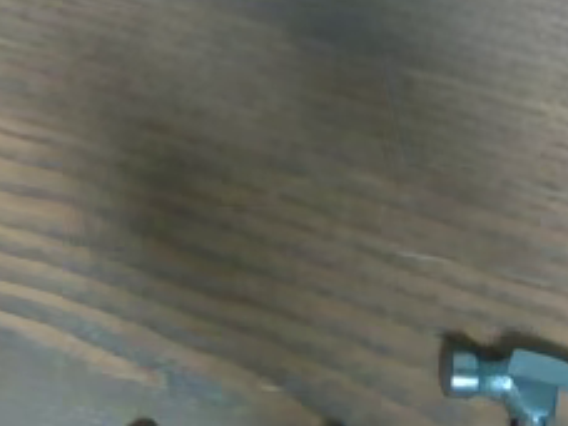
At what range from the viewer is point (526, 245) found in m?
0.304

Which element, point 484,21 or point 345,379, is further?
point 484,21

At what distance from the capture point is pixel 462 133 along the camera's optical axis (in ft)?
1.028

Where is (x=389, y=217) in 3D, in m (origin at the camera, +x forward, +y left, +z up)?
(0.301, -0.038, -0.002)

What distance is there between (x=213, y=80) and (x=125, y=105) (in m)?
0.034

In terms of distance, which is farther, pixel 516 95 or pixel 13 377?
pixel 516 95

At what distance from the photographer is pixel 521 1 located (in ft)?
1.088

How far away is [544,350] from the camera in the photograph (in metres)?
0.293

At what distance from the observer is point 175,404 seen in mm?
273

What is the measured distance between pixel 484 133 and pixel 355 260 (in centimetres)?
7.1

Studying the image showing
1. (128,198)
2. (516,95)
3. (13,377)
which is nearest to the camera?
(13,377)

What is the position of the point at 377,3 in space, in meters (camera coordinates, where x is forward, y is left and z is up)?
(0.325, -0.035, 0.080)

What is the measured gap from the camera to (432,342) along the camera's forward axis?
0.950 feet

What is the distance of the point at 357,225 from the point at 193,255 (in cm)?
6.1

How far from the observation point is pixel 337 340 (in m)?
0.286

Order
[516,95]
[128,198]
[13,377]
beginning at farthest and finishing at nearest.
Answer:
[516,95], [128,198], [13,377]

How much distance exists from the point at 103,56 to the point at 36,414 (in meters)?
0.134

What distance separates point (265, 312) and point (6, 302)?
0.300 feet

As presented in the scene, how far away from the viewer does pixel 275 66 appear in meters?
0.313

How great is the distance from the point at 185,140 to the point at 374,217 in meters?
0.075

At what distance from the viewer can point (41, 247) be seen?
0.930 feet

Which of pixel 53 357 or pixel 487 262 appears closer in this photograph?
pixel 53 357

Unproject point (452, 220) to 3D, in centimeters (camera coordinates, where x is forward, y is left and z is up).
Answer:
(30.3, -6.1, -0.3)
